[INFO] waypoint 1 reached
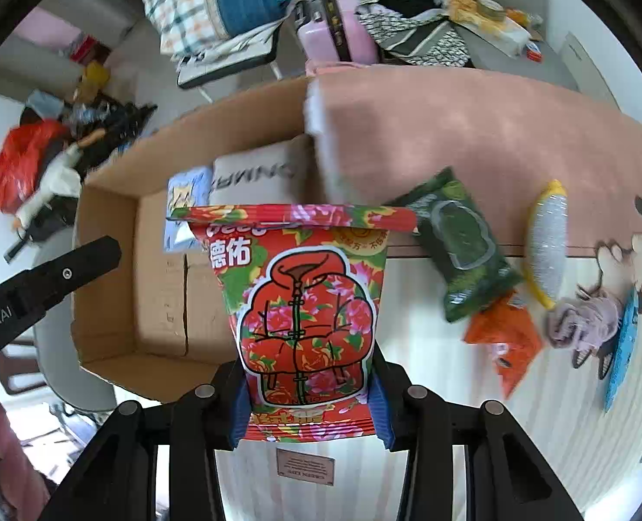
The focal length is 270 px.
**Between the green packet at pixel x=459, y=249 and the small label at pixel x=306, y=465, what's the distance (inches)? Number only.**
12.1

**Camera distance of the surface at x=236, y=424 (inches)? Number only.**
2.7

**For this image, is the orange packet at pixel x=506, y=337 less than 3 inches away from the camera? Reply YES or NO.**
NO

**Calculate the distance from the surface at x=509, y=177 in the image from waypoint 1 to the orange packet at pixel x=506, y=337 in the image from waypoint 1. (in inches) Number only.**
6.8

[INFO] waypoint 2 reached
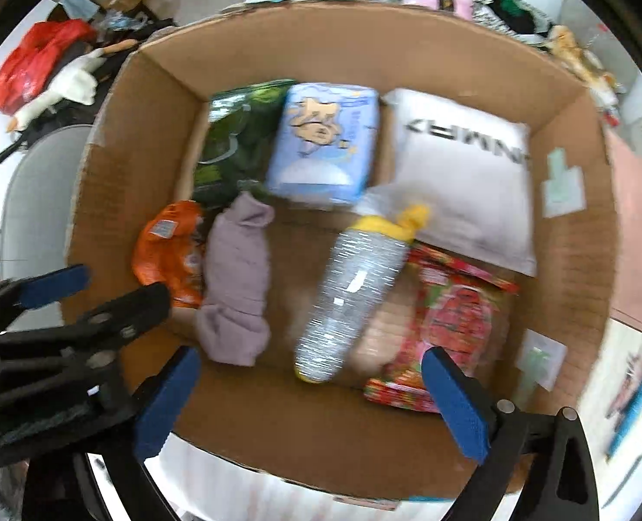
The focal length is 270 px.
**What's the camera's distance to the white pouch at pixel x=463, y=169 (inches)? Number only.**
5.9

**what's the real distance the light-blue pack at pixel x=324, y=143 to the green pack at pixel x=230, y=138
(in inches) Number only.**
2.7

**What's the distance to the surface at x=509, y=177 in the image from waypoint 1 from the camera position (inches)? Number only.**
9.3

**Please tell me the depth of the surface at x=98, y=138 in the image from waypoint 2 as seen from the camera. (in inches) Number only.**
4.9

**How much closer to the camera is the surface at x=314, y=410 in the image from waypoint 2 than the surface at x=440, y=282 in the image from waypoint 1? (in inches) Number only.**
2.8

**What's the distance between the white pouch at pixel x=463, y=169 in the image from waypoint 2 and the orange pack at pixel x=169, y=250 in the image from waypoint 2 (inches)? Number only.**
8.3

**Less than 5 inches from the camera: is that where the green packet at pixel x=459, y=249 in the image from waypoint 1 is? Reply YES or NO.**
NO

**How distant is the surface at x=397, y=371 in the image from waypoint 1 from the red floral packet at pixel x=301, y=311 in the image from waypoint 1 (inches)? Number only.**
1.7

